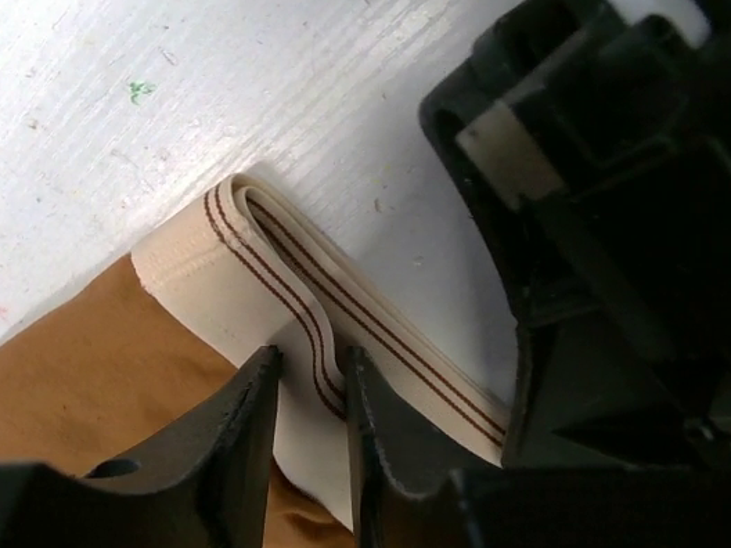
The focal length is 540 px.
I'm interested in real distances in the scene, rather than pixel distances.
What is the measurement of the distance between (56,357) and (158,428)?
36mm

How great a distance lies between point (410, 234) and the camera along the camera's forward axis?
0.142 metres

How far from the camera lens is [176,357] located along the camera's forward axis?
0.149m

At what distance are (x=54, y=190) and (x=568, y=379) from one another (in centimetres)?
14.2

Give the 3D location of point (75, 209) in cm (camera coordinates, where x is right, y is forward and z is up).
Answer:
(-8.3, 15.0, 1.8)

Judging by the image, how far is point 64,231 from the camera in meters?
0.153

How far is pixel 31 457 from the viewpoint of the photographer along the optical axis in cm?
16.8

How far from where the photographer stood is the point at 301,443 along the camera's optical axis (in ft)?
0.491

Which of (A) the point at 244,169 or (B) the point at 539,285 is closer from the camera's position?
(B) the point at 539,285

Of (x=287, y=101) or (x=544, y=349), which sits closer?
(x=544, y=349)

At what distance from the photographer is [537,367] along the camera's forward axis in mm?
108

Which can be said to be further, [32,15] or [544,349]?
[32,15]

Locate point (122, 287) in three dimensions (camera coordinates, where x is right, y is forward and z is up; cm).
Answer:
(-6.6, 14.4, -0.4)

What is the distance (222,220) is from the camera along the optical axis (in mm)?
120

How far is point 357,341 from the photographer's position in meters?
0.147

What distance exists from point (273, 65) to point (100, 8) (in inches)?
1.85

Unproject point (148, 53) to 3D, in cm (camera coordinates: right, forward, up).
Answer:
(-5.6, 13.4, 5.7)

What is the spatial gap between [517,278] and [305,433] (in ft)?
0.279

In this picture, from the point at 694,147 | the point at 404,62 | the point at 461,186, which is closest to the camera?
the point at 694,147

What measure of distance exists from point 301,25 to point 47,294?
11.0 centimetres

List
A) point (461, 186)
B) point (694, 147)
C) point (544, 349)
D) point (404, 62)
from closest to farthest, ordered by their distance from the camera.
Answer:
point (694, 147)
point (461, 186)
point (544, 349)
point (404, 62)

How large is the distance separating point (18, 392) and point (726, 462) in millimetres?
176

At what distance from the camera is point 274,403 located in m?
0.139
